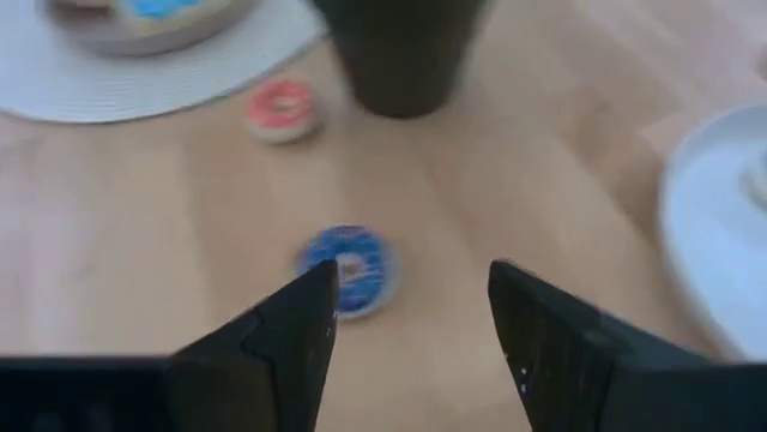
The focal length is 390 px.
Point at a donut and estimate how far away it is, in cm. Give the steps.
Position in the image: (281, 107)
Edge pixels: (247, 116), (313, 105)
Span in pixels = √((313 − 247)² + (116 − 105)²) = 67 px
Physical span ≈ 4.6 cm
Depth = focal length × physical span ÷ span in pixels = 390 × 4.6 ÷ 67 = 26.8 cm
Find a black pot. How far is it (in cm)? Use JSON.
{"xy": [400, 37], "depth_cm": 20.8}
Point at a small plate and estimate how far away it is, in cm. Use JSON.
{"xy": [712, 215], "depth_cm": 20.3}
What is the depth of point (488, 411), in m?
0.179
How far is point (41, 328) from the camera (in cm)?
21.4
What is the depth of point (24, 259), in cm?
23.7
